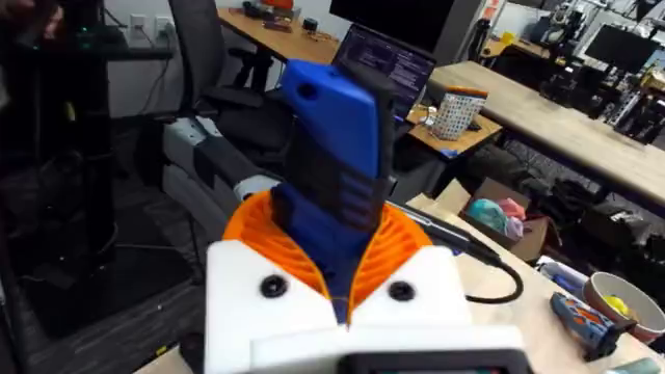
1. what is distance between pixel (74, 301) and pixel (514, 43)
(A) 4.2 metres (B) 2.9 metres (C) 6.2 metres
(A) 4.2 metres
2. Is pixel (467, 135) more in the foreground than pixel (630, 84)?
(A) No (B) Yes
(B) Yes
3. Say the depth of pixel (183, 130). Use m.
0.5 metres.
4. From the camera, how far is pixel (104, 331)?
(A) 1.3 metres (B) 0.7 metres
(A) 1.3 metres
